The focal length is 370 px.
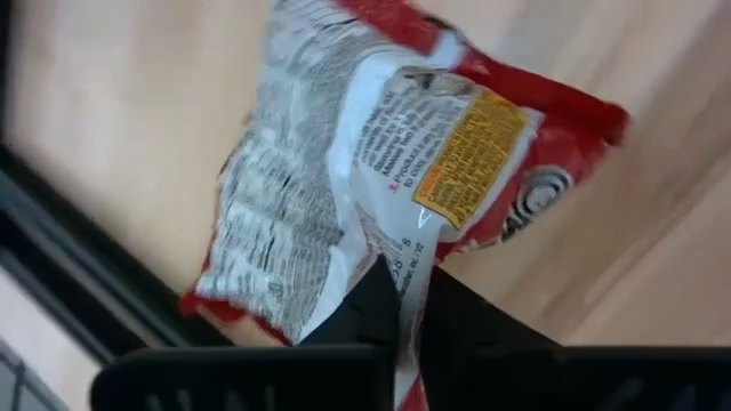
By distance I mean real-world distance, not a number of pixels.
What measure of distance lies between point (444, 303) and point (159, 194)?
21.0 cm

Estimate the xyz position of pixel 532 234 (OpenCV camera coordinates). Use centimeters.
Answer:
(7.2, 1.2, 16.2)

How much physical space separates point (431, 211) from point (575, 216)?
0.10 meters

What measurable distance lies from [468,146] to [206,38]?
0.588 ft

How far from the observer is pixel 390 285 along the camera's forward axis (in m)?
0.08

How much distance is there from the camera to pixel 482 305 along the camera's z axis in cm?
7.3

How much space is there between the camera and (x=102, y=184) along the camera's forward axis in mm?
239

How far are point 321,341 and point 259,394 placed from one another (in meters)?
0.02

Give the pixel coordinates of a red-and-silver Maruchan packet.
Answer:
[342, 148]

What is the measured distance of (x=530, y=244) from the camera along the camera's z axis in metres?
0.16

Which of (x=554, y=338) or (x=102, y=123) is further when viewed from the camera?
(x=102, y=123)

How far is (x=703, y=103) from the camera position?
13.8cm

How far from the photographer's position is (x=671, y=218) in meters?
0.15

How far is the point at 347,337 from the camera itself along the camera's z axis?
0.06 m

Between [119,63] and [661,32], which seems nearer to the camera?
[661,32]

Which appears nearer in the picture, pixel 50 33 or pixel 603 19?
pixel 603 19

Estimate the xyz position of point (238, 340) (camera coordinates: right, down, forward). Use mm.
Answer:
(-76, 77, 214)

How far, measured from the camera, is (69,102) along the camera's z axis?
23.7cm
